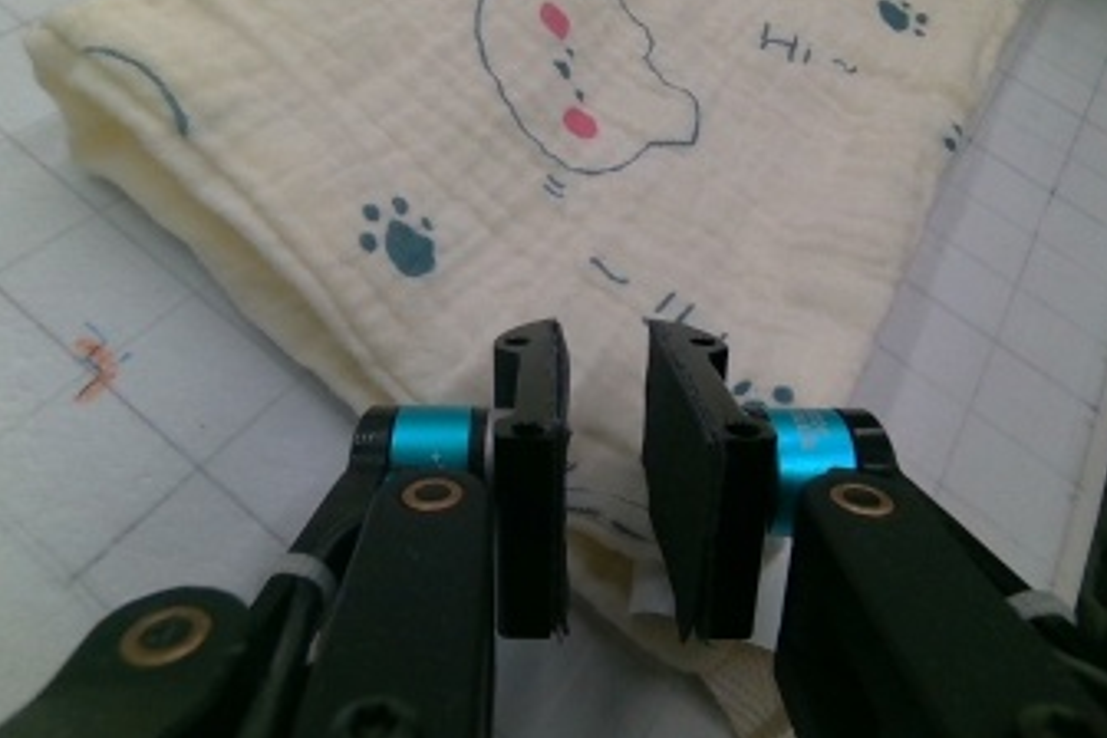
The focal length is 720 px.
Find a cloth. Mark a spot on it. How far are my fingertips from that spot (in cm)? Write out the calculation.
Where the fingertips would meet: at (595, 396), depth ~ 11.4 cm
Cloth: at (459, 146), depth ~ 13.5 cm
Ahead = object depth - fingertip depth = 13.5 - 11.4 = 2.1 cm
Right of the fingertips ~ -2.4 cm
Down from the fingertips ~ -4.6 cm
Distance = sqrt(ahead**2 + right**2 + down**2) = sqrt(2.1**2 + (-2.4)**2 + (-4.6)**2) = 5.6 cm
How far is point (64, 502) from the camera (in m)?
0.098
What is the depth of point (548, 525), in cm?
7.3
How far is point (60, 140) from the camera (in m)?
0.128
